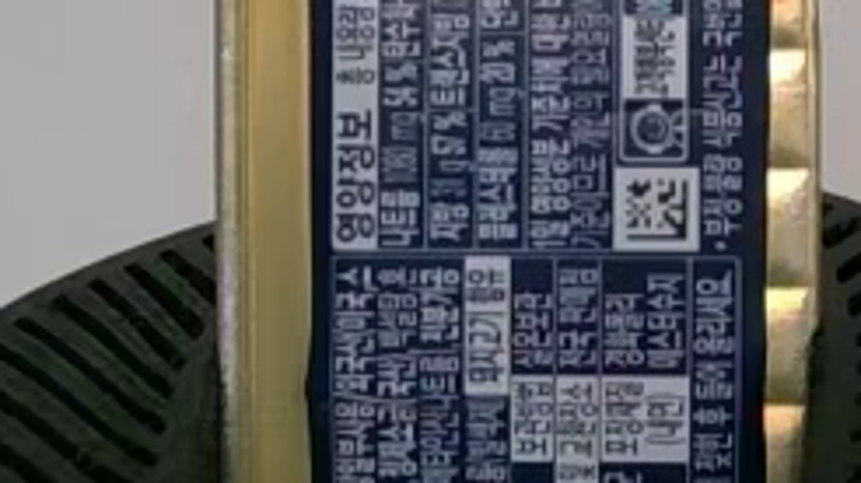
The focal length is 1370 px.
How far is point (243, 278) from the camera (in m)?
0.103
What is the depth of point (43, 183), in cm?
50.0
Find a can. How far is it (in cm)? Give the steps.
Pixel: (519, 47)
Endpoints: (222, 332), (813, 332)
Size in the image = 813 - 222 = 591 px
Physical size: about 4.5 cm
Distance = focal length * physical size / size in the image = 1370 * 4.5 / 591 = 10.4 cm
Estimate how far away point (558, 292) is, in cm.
10.3
